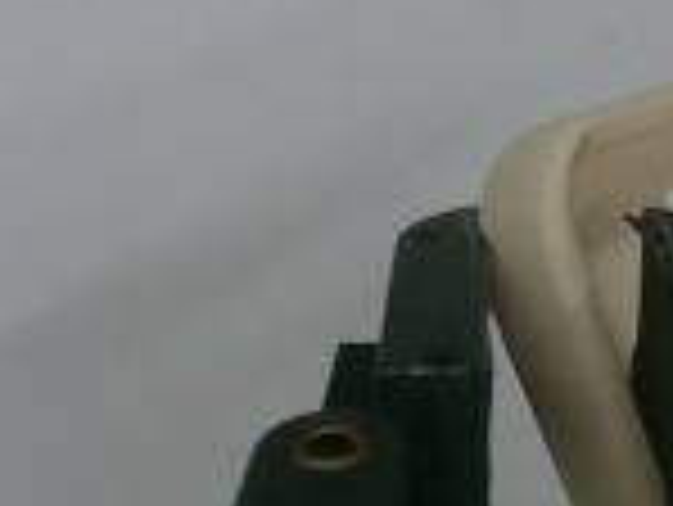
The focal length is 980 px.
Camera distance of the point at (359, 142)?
276 mm from the camera.
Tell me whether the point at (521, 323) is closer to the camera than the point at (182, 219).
yes
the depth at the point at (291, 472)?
Maybe 70 mm.
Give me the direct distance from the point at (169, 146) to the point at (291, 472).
That's roughly 212 mm.
